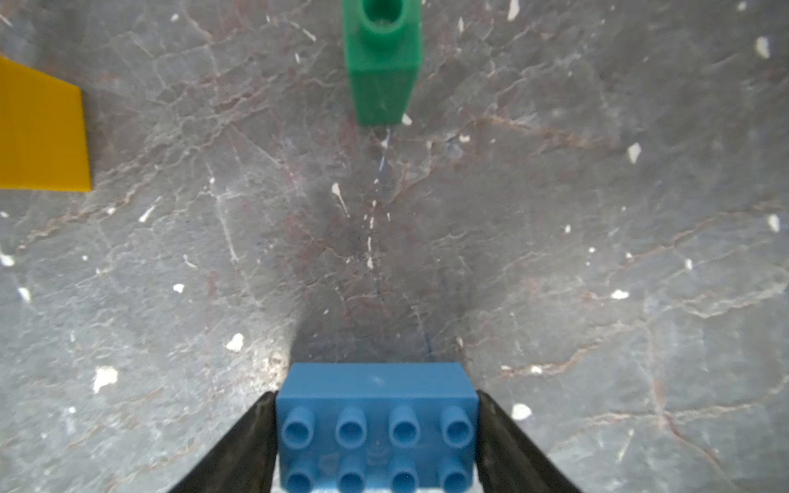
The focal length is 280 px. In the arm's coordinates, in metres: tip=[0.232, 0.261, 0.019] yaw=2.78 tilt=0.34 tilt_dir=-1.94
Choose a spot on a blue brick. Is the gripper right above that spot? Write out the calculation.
Blue brick: pixel (377, 427)
Where the gripper would land: (381, 404)
Gap right in the image ≈ -0.001 m
Gap up in the image ≈ 0.001 m
Image right, in the arm's axes = (cos(yaw), sin(yaw)) = (cos(2.78), sin(2.78)) = (-0.935, 0.354)
Image up, in the arm's axes = (-sin(yaw), cos(yaw)) = (-0.354, -0.935)
Move = gap right × image right + gap up × image up = -0.001 × (-0.935, 0.354) + 0.001 × (-0.354, -0.935) = (0.001, -0.001) m
Goal = tip + move = (0.232, 0.261) + (0.001, -0.001) = (0.233, 0.260) m
Distance to move = √(0.001² + (-0.001)²) = 0.001 m
Lined up (within 0.02 m)? 0.001 < 0.02, so yes
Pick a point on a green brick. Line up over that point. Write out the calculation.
Green brick: pixel (385, 65)
Where the gripper would land: (381, 404)
Gap right in the image ≈ 0.000 m
Gap up in the image ≈ 0.089 m
Image right, in the arm's axes = (cos(yaw), sin(yaw)) = (cos(2.78), sin(2.78)) = (-0.935, 0.354)
Image up, in the arm's axes = (-sin(yaw), cos(yaw)) = (-0.354, -0.935)
Move = gap right × image right + gap up × image up = 0.000 × (-0.935, 0.354) + 0.089 × (-0.354, -0.935) = (-0.032, -0.083) m
Goal = tip + move = (0.232, 0.261) + (-0.032, -0.083) = (0.200, 0.178) m
Distance to move = √((-0.032)² + (-0.083)²) = 0.089 m
Lined up before the move (within 0.02 m)? 0.089 ≥ 0.02, so no
